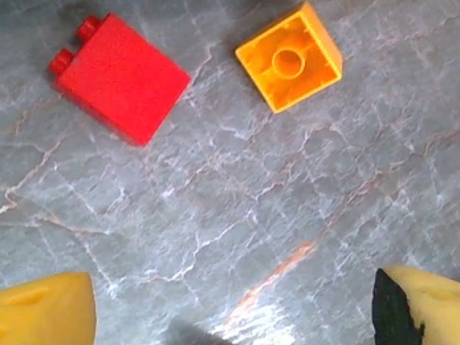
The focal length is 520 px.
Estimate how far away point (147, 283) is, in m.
0.20
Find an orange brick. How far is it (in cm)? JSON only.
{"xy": [289, 55], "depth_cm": 21.3}
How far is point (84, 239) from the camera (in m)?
0.19
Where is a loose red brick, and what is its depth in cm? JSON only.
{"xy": [121, 77], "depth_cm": 18.3}
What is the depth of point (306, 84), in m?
0.21
